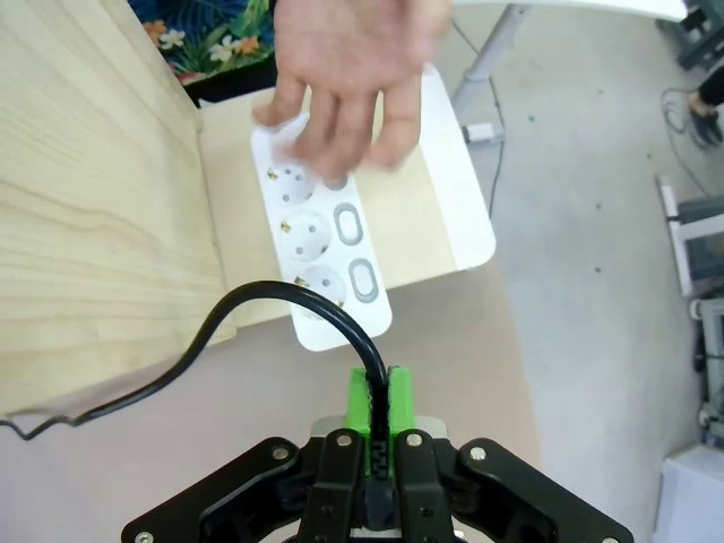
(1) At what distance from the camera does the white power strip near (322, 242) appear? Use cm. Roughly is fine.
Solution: Somewhere near 29cm.
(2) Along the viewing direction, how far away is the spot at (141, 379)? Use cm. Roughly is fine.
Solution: Around 36cm.
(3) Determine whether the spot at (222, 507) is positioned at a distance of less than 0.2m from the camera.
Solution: Yes
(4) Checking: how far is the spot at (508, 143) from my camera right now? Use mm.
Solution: About 1368mm from the camera.
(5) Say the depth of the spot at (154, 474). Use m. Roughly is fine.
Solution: It's 0.35m away.
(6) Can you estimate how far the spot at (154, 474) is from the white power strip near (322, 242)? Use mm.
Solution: Approximately 302mm.
